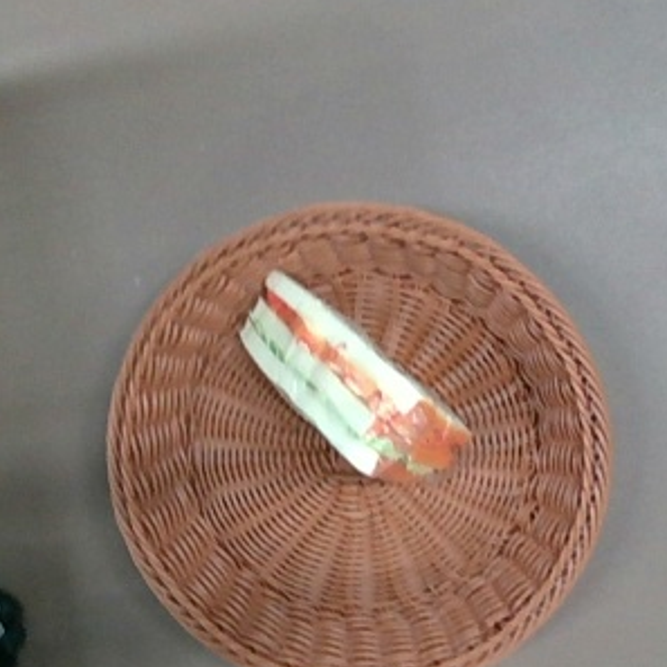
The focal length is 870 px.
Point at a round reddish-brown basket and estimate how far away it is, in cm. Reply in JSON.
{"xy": [236, 625], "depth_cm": 52.5}
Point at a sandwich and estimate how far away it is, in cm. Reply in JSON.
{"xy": [349, 378], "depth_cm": 47.5}
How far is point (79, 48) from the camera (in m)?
0.52
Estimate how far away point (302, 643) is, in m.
0.53
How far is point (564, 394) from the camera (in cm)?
50.5
